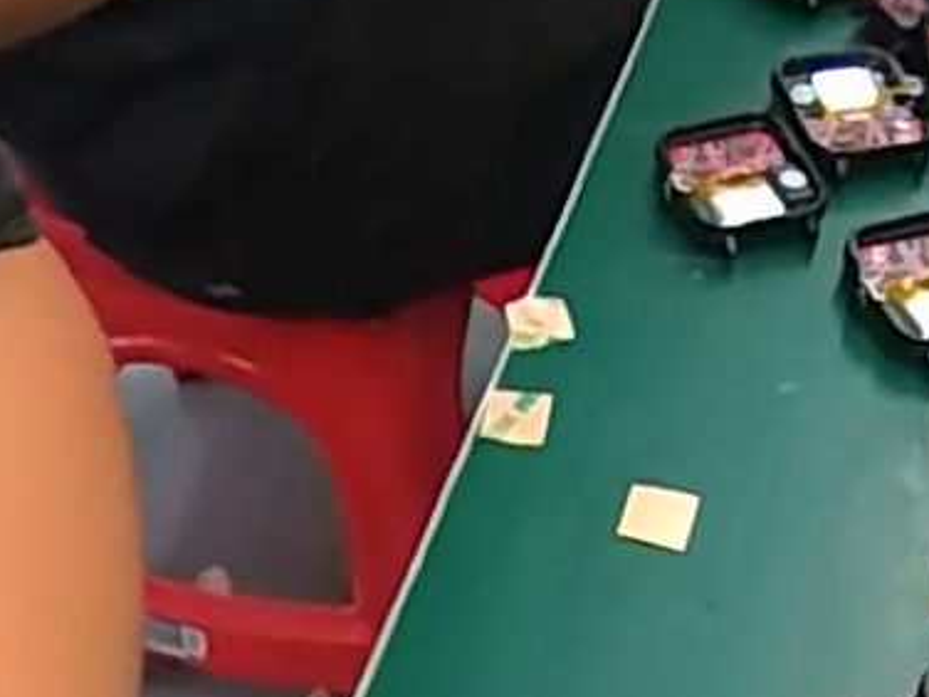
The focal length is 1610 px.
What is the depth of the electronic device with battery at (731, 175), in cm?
42.6
